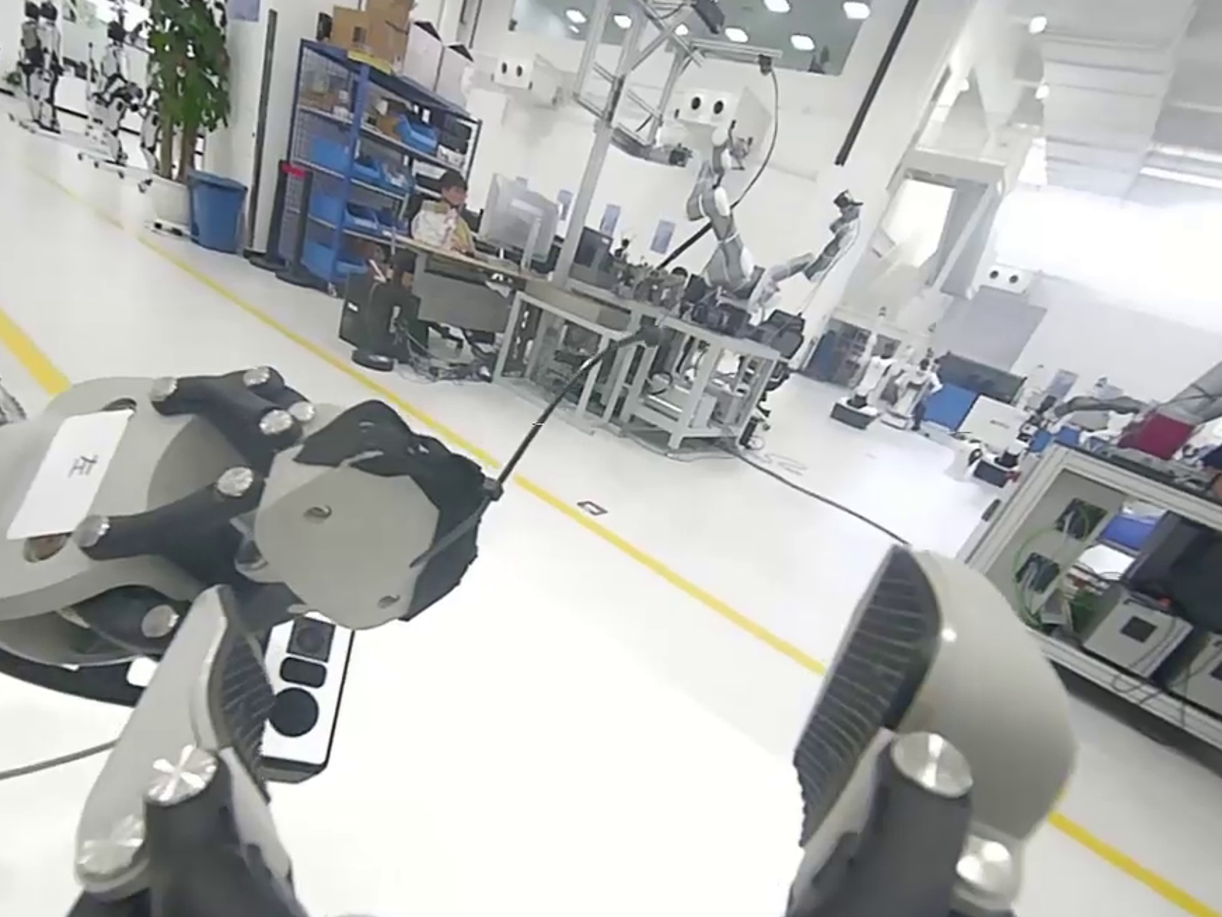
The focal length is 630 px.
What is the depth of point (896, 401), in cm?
606.7
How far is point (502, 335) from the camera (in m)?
4.26
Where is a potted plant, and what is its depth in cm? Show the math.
Location: (185, 16)
Edges: (150, 84), (229, 80)
Apparent size = √((229 - 150)² + (84 - 80)²) = 79 px
Real size ≈ 51.8 cm
Distance = focal length × real size / apparent size = 630 × 51.8 / 79 = 413.1 cm
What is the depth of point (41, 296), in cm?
290.9
